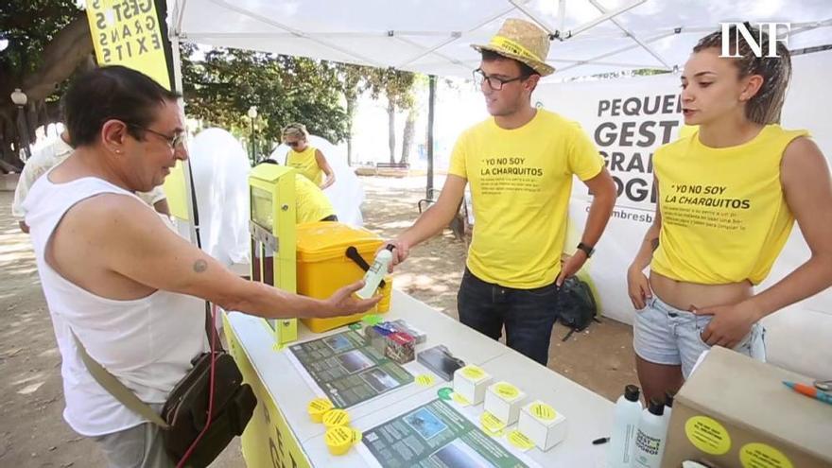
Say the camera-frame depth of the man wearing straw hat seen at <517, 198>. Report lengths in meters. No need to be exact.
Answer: Depth: 1.51 meters.
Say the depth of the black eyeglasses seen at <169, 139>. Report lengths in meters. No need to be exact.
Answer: Depth: 1.07 meters.
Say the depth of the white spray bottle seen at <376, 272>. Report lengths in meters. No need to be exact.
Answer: Depth: 1.32 meters.
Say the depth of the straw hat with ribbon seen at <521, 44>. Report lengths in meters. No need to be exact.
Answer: Depth: 1.43 meters.
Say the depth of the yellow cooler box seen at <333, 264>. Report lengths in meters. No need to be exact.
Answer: Depth: 1.41 meters.
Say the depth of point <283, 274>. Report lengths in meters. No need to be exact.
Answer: Depth: 1.36 meters.
